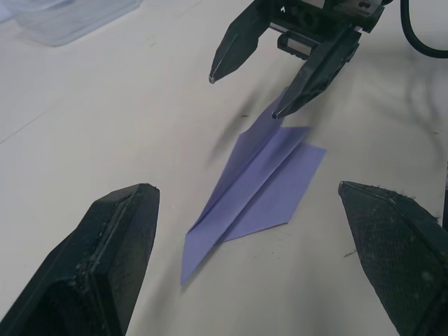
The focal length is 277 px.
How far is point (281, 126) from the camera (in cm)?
23.5
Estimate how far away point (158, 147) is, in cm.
24.2
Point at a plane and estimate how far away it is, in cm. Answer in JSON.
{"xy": [260, 182], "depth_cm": 20.0}
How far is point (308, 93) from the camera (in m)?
0.155
